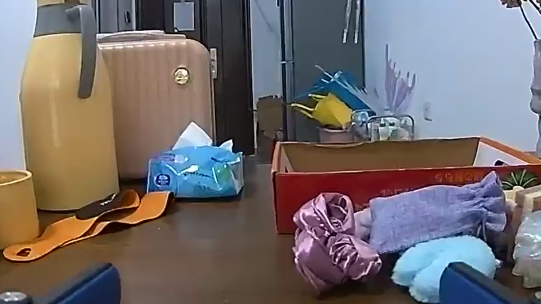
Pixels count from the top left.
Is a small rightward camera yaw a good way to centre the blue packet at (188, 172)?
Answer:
no
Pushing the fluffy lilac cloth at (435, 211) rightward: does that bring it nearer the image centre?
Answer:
no
